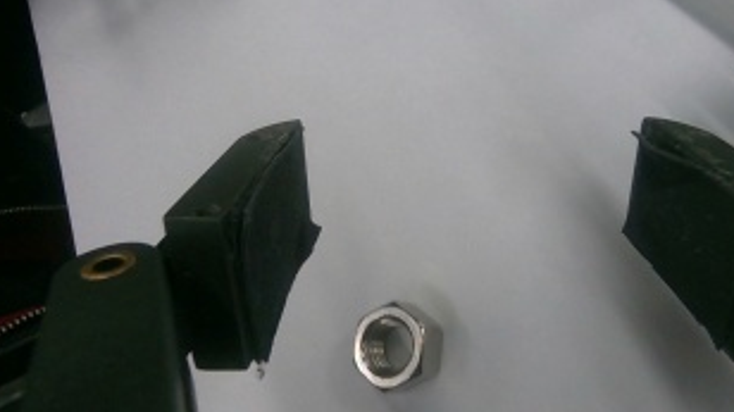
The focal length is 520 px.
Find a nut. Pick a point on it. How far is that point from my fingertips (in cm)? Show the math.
Where the fingertips would meet: at (473, 196), depth ≈ 11.2 cm
Nut: at (396, 341), depth ≈ 14.1 cm
Forward = object depth − fingertip depth = 14.1 − 11.2 = 2.9 cm
Right of the fingertips ≈ -1.9 cm
Down from the fingertips ≈ 4.1 cm
Total distance = √(forward² + right² + down²) = √(2.9² + (-1.9)² + 4.1²) = 5.4 cm
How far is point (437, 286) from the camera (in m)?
0.143
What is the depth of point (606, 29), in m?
0.150
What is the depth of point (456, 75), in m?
0.165
